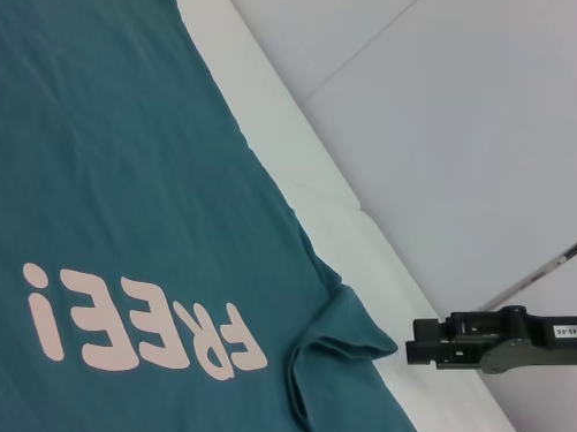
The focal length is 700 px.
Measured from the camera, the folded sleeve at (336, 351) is 51 cm away.
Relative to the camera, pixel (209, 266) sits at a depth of 45 cm.
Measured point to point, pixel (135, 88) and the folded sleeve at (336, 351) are 25 cm apart.
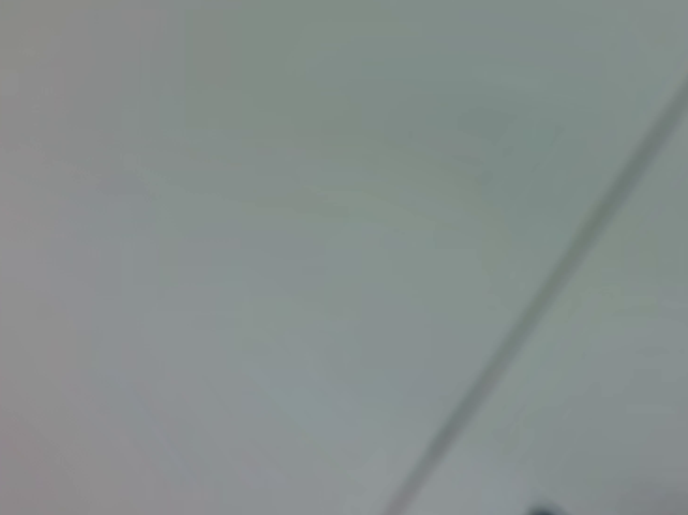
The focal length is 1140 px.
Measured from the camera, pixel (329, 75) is 60 cm away.
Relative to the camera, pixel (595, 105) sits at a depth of 52 cm.
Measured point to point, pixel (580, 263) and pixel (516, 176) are 6 cm apart.
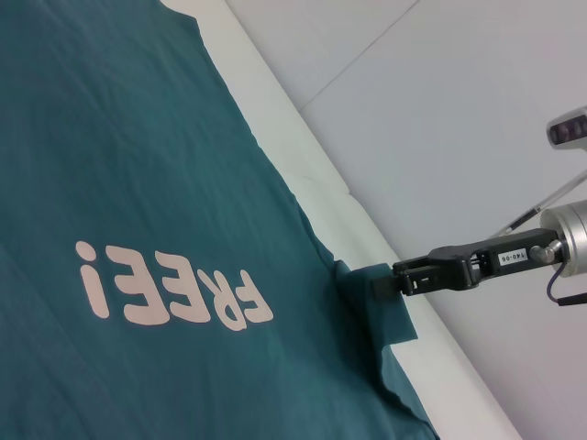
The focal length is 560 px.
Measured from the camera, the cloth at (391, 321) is 50 cm away.
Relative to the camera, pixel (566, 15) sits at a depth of 76 cm.
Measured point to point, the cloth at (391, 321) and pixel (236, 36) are 63 cm apart.
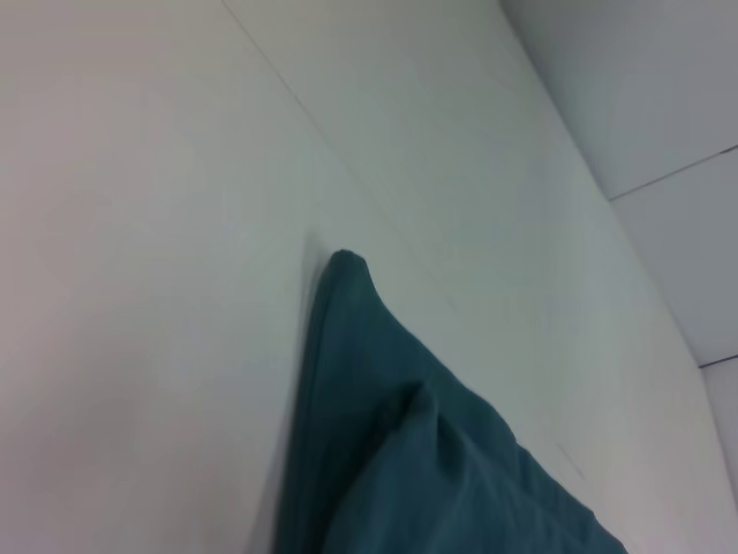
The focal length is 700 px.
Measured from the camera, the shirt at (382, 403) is 28 cm away.
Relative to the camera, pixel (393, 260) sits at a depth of 35 cm.
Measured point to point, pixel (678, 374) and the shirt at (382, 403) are 79 cm apart.
